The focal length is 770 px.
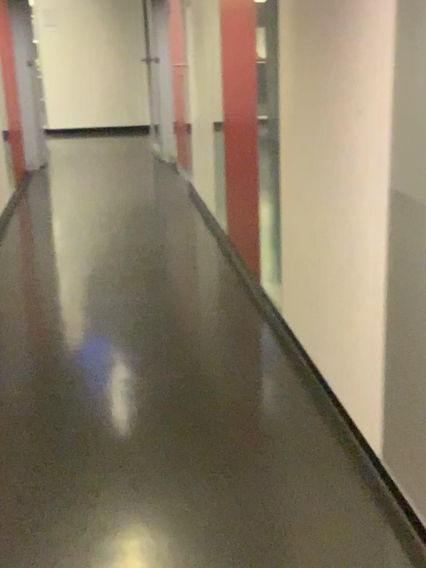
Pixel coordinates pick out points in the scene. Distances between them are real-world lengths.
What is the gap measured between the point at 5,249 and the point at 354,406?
320 centimetres

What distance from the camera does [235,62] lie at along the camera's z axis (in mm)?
4108

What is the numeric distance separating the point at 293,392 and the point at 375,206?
100cm

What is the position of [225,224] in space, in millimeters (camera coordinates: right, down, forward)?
(72, -353, 4530)

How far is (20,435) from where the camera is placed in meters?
2.61

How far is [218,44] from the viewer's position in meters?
4.50

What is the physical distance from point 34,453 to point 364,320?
3.71 feet

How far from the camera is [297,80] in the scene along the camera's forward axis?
2831mm

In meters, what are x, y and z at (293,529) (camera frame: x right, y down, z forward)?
(0.22, 0.65, 2.06)

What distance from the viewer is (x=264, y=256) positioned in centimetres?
375

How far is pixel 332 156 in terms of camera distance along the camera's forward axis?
2439mm

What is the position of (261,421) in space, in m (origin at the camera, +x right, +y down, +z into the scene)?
(0.16, 0.47, 2.64)

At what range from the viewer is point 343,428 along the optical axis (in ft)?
8.37

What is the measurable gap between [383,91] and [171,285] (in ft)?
7.73

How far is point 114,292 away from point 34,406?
1.33m

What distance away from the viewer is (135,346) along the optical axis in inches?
131

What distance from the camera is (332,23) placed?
231cm
